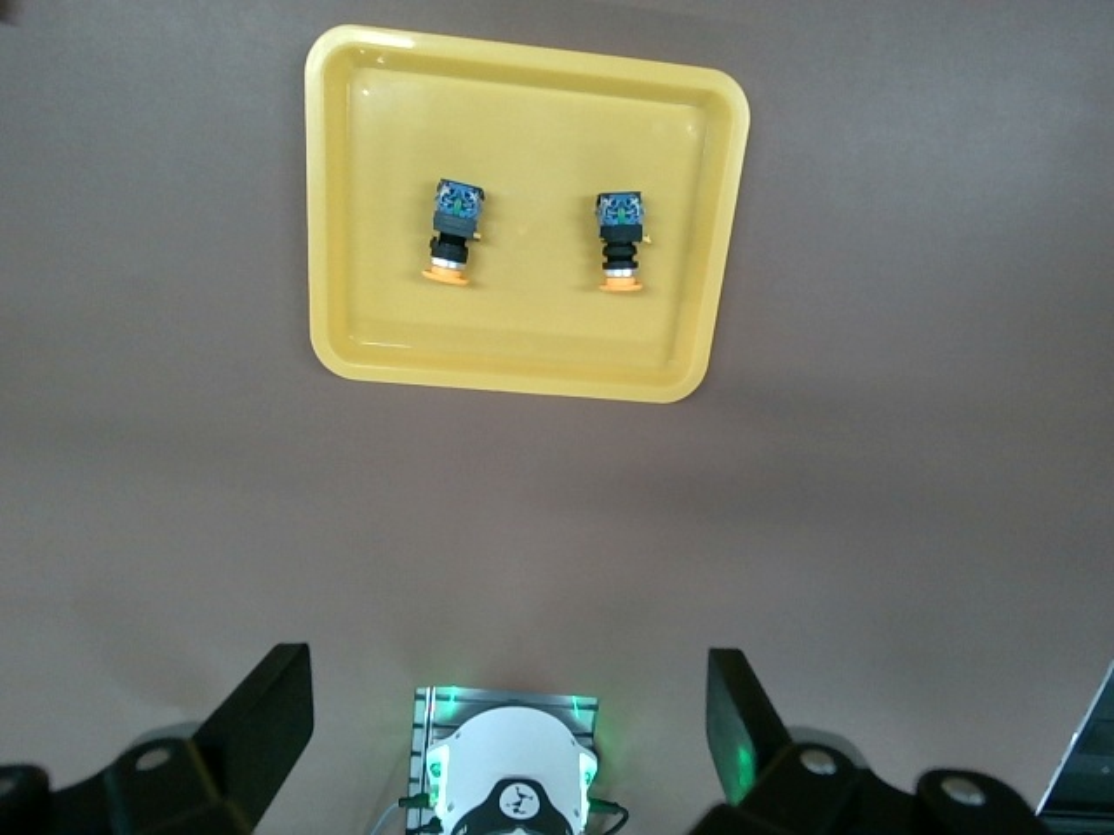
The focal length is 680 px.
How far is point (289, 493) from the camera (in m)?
0.620
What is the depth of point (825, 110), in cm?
53.8
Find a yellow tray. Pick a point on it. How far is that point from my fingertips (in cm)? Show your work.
Where the fingertips would meet: pixel (517, 665), depth ≈ 16.4 cm
Yellow tray: pixel (523, 120), depth ≈ 52.8 cm
Forward = object depth - fingertip depth = 52.8 - 16.4 = 36.4 cm
Right of the fingertips ≈ -1.9 cm
Down from the fingertips ≈ -29.6 cm
Distance = sqrt(forward^2 + right^2 + down^2) = sqrt(36.4^2 + (-1.9)^2 + (-29.6)^2) = 47.0 cm
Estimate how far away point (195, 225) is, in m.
0.539
